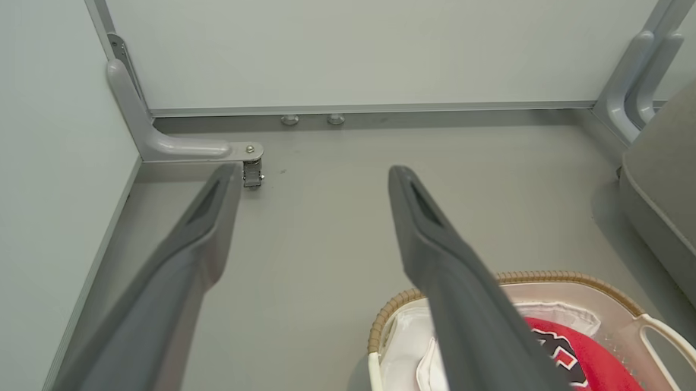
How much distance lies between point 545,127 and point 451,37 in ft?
1.18

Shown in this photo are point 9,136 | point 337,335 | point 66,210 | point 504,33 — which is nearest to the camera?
point 9,136

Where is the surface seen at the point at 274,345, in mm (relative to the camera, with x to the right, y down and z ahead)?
(-97, 198, 501)

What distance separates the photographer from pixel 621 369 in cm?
40.7

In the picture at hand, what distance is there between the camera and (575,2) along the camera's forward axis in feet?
2.09

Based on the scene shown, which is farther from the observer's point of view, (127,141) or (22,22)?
(127,141)

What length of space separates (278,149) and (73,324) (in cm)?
45.3

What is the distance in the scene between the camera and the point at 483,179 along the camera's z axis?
737mm

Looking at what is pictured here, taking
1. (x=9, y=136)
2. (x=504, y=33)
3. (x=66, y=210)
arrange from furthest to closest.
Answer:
(x=504, y=33)
(x=66, y=210)
(x=9, y=136)

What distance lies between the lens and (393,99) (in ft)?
2.41

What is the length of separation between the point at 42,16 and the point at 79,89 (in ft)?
0.31

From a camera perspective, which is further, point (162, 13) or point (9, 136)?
point (162, 13)

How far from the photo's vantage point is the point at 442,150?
78.0cm

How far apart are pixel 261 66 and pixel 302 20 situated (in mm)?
112

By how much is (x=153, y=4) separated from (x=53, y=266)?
0.41 m

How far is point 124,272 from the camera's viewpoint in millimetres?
536

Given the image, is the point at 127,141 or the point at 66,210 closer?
the point at 66,210

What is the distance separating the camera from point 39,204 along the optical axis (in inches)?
13.50

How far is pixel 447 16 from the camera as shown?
0.62 meters

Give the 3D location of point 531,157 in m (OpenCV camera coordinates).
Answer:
(0.371, -0.079, 0.791)

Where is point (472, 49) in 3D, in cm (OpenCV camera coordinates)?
(22.8, -26.6, 67.7)

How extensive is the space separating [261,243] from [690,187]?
1.947ft

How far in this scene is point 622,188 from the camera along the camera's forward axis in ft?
2.08
